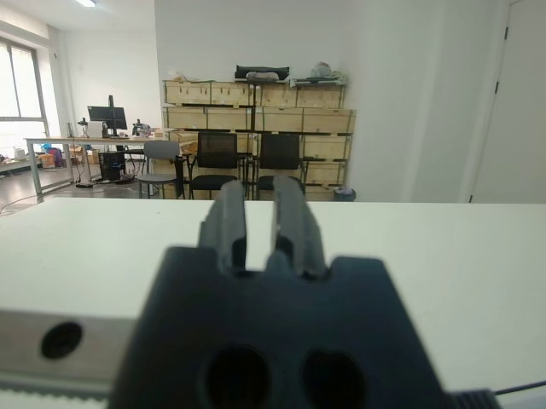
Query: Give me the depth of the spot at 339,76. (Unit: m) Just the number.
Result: 2.621
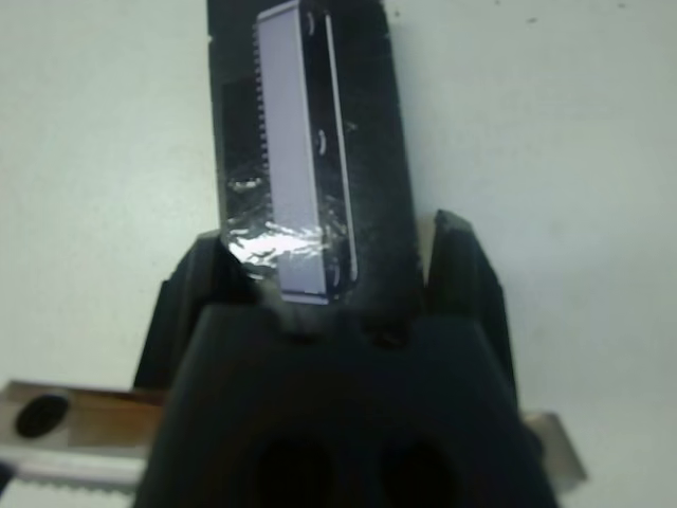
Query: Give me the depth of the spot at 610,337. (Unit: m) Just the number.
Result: 0.094
